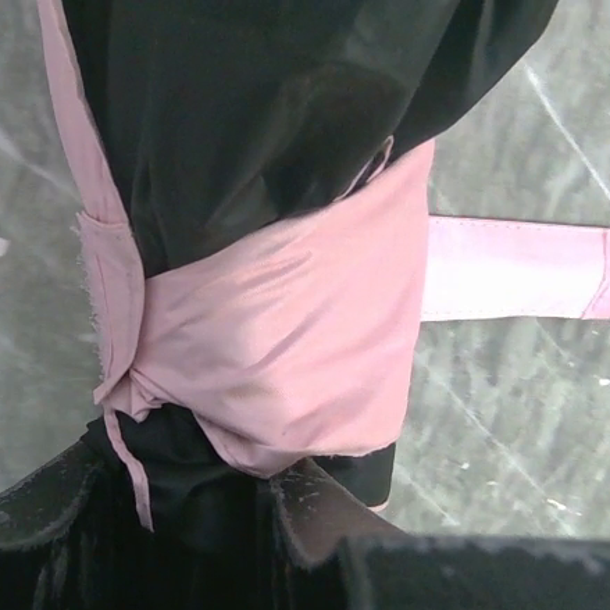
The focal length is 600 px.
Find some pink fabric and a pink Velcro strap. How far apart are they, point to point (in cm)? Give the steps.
Pink fabric: pixel (263, 336), depth ≈ 7.6 cm
Pink Velcro strap: pixel (509, 270), depth ≈ 17.6 cm
Difference in the image plane ≈ 8.2 cm
Depth difference = 17.6 − 7.6 = 10.0 cm
Total distance = √(difference in the image plane² + depth difference²) = √(8.2² + 10.0²) = 12.9 cm
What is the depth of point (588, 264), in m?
0.184
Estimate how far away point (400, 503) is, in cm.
19.5
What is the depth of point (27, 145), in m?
0.128
